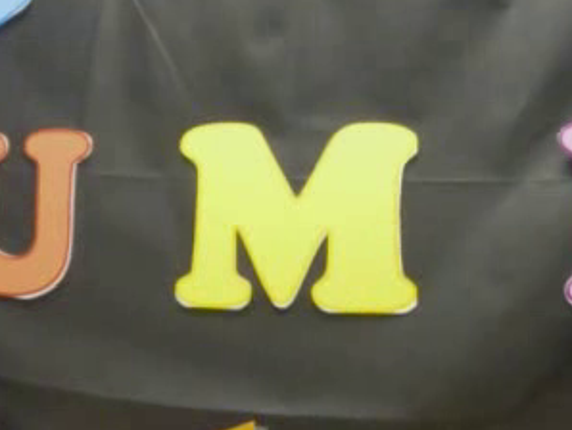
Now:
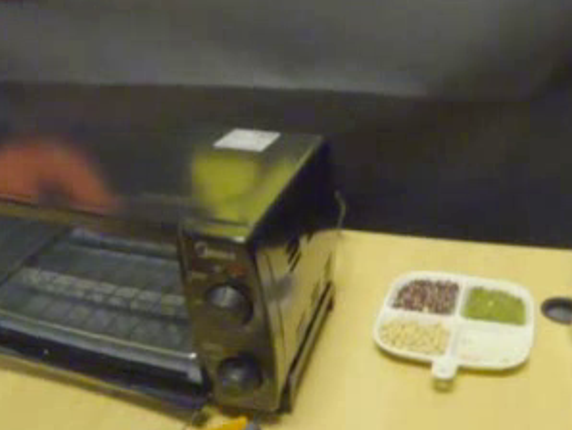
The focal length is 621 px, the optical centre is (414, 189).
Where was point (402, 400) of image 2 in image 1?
out of view
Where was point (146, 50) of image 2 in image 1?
[145, 366]
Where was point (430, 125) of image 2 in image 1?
out of view
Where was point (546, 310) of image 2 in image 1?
out of view
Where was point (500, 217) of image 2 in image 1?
out of view
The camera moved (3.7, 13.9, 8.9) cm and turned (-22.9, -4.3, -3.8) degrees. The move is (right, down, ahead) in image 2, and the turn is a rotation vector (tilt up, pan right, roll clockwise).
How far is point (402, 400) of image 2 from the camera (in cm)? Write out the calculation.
Same point in image 1: out of view, so can't triangulate
Depth by eye ≈ 47.6 cm
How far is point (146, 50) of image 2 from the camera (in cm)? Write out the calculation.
Same point in image 1: (145, 366)
Lens distortion: too large to triangulate
Depth by eye ≈ 75.8 cm
